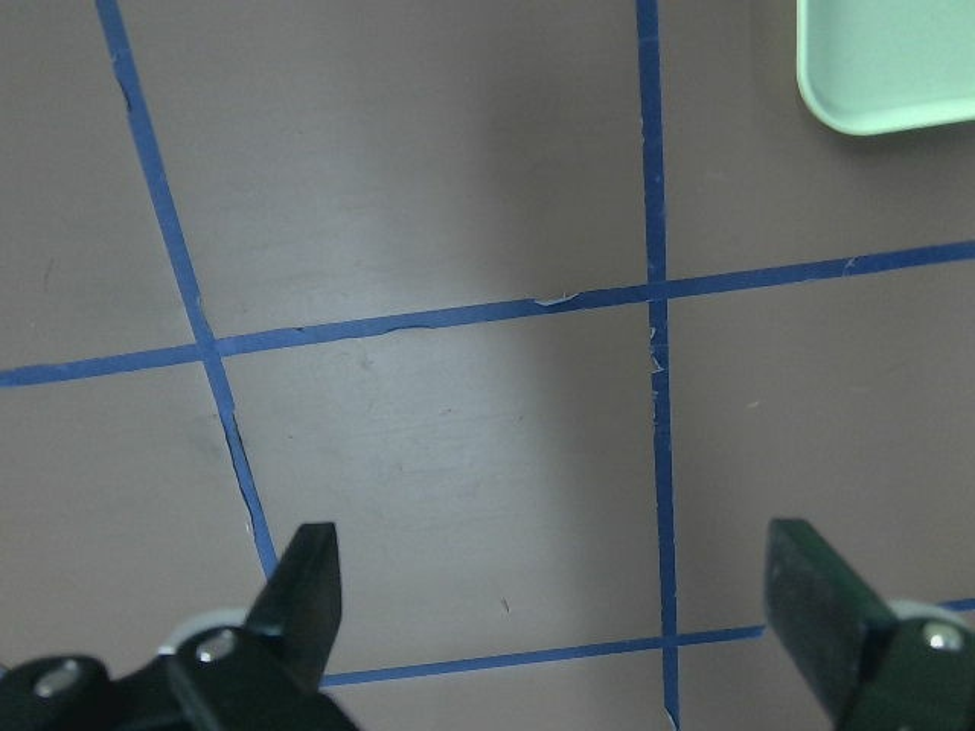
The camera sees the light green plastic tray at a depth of 0.334 metres.
